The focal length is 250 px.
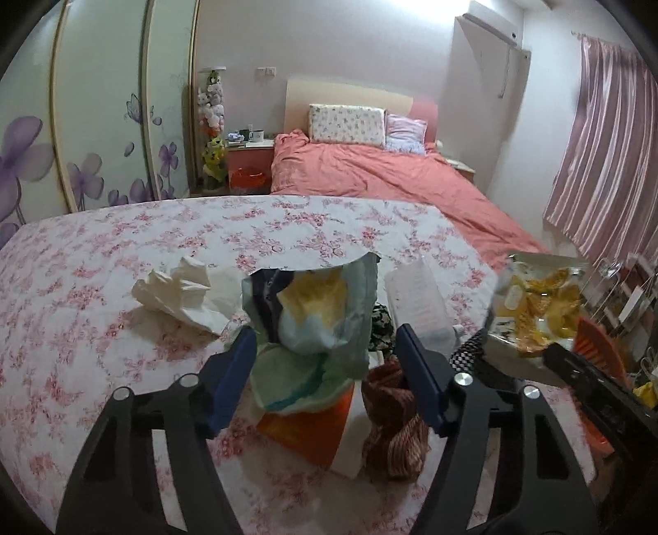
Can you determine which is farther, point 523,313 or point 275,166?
point 275,166

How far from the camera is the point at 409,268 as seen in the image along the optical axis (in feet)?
0.56

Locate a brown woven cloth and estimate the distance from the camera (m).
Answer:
(395,428), 0.103 m

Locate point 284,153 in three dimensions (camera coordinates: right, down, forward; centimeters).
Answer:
(-29.4, -78.2, 156.2)

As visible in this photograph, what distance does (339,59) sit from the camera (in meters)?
1.62

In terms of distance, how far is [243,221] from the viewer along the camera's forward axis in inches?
13.91

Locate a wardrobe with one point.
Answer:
(95,136)

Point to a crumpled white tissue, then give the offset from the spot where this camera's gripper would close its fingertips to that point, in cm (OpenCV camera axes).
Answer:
(181,292), offset (-12.4, -1.5, 5.7)

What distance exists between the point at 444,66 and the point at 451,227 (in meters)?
2.46

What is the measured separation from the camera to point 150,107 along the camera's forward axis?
1.03 metres

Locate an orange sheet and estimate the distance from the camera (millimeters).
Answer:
(317, 428), 127 millimeters

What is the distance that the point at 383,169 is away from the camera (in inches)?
59.43

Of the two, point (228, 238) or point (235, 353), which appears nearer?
point (235, 353)

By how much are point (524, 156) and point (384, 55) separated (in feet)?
6.04

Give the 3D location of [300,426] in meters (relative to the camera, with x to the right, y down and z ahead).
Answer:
(-0.017, 0.093, 0.129)

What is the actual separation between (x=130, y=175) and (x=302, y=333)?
154.8 centimetres

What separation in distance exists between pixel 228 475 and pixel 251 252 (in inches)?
9.53

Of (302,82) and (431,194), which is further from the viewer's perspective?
(302,82)

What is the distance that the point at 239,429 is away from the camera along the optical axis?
0.480 ft

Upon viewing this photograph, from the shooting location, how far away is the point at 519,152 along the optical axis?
6.697ft

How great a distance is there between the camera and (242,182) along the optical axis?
178.2 cm
